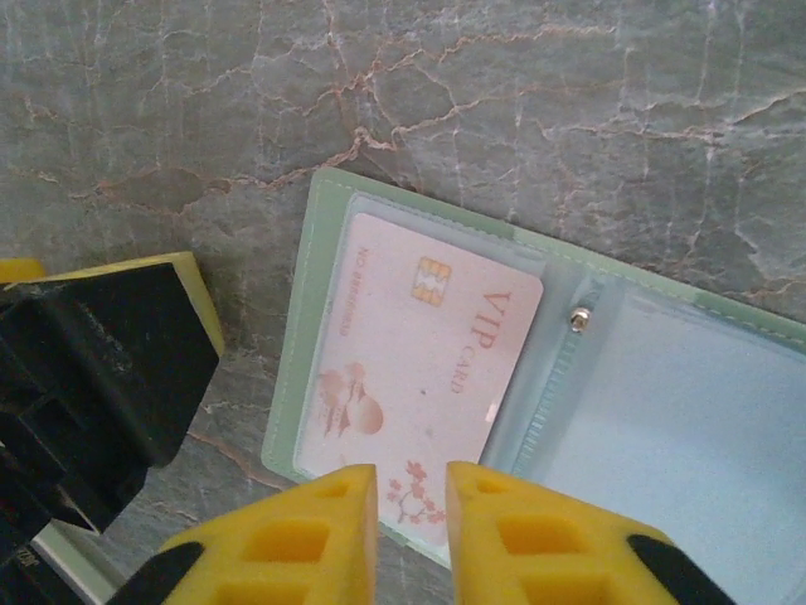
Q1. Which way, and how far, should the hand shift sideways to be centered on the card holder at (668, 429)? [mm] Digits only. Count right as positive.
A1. 60

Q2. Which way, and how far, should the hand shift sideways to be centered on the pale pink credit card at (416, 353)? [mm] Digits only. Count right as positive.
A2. 2

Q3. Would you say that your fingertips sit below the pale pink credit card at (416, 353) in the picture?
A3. yes

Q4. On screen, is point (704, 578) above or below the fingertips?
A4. below

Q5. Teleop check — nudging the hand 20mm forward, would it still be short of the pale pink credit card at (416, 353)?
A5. yes

